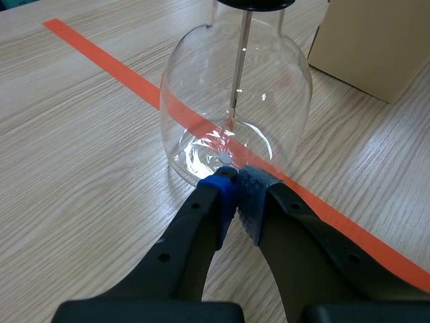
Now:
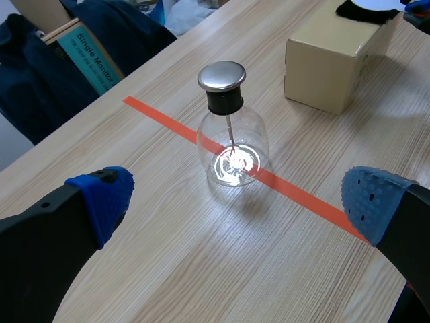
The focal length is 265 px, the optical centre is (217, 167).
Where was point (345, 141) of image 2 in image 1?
[408, 145]
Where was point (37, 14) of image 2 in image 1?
out of view
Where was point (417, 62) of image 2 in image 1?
out of view
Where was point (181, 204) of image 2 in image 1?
[105, 215]
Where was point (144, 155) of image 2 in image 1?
[55, 111]
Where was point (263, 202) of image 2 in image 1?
hidden
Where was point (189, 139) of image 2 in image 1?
[144, 98]
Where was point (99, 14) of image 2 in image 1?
out of view
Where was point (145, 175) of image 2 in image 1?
[45, 147]
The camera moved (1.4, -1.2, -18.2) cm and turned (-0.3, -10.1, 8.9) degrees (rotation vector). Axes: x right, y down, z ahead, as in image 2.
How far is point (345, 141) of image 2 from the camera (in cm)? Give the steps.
In image 1: (408, 145)
Lens distortion: small
With the camera's turn undone = (408, 145) rotated by (0.3, 10.1, -8.9) degrees = (483, 102)
Disparity in x = 483 − 345 = 138 px
Pixels from centre = 483 − 217 = 266 px
Depth = (focal length × move right − pixels from centre × move ahead) / disparity = (265 × 1.4 − 266 × (-18.2)) / 138 = (371 − (-4841.2)) / 138 = 5212.2 / 138 = 37.8 cm
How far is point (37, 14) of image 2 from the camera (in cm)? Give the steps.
In image 1: out of view, so can't triangulate
Depth by eye ≈ 51.8 cm
